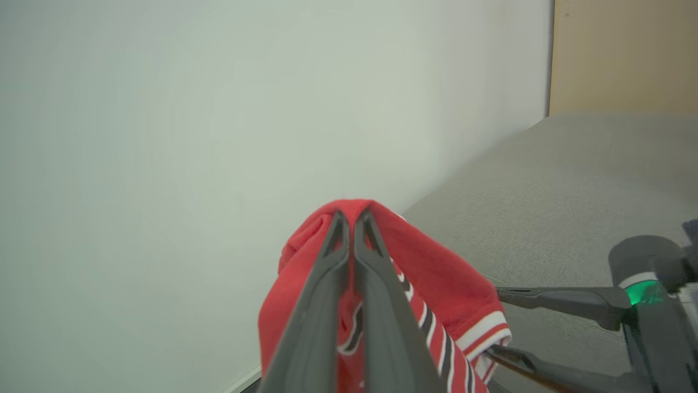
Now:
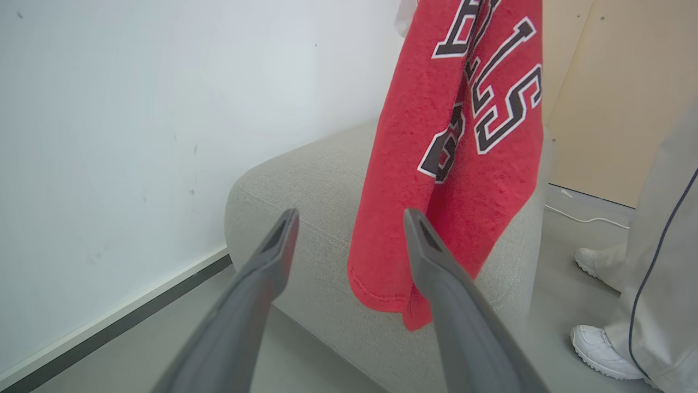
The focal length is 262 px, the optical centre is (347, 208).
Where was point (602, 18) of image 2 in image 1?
out of view
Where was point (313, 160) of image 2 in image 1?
[444, 222]
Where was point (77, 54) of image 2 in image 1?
[274, 172]
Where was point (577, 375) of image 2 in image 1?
out of view
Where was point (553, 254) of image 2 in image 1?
out of view
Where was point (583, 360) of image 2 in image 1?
out of view
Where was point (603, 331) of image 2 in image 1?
out of view
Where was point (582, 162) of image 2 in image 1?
out of view
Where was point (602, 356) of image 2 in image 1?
out of view
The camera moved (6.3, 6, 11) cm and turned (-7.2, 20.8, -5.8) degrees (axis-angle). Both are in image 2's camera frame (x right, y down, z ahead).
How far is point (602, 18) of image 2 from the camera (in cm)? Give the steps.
Same point in image 1: out of view, so can't triangulate
Depth ≈ 104.0 cm
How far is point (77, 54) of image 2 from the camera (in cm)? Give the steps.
Same point in image 1: (274, 172)
Lens distortion: too large to triangulate
Depth ≈ 36.4 cm
